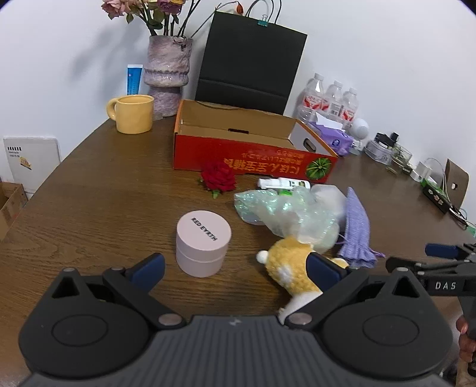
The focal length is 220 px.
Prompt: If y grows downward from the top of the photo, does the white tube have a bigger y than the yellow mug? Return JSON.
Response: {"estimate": "yes"}

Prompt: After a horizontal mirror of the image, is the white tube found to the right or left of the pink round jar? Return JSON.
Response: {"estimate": "left"}

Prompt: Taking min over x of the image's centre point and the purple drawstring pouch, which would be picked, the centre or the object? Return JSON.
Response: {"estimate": "the centre"}

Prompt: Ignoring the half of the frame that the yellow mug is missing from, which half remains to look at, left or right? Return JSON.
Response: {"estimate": "left"}

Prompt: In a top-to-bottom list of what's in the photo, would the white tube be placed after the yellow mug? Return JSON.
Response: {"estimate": "yes"}

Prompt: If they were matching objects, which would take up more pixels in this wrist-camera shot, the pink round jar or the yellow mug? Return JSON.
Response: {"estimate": "the pink round jar"}

